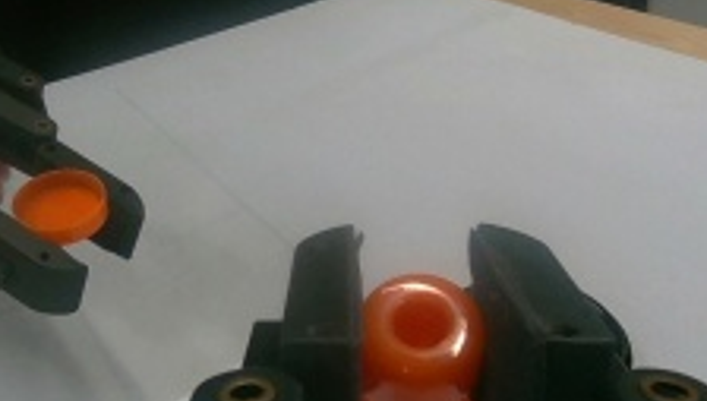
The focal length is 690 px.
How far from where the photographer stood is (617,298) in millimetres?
263

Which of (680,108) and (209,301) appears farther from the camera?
(680,108)

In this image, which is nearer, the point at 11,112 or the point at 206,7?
the point at 11,112

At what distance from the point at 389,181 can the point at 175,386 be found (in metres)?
0.155

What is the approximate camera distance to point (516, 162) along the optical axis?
355 mm

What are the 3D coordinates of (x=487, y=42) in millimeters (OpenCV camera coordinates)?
(95, -111, 491)

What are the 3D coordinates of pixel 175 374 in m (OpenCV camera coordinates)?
(-0.067, 0.065, 0.253)

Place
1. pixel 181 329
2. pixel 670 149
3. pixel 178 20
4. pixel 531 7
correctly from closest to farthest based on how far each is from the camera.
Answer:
pixel 181 329 → pixel 670 149 → pixel 531 7 → pixel 178 20

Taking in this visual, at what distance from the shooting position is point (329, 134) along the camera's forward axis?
0.401 metres

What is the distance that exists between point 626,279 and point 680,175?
0.088 meters

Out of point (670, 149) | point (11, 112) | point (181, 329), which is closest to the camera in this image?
point (11, 112)

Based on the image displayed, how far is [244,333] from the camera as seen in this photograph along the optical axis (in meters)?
0.268

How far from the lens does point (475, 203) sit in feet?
1.076

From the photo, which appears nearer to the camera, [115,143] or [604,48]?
[115,143]

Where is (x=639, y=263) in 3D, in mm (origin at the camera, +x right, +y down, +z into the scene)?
(117, 26, 280)

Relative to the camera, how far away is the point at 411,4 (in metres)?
0.572

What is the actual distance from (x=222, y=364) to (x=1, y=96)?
120 mm

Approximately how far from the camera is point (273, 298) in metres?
0.284

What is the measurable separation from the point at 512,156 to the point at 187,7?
0.462m

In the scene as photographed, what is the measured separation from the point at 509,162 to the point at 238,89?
0.198m

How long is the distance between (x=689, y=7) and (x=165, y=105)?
1585mm

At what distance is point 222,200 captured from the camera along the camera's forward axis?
1.154ft

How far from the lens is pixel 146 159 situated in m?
0.395
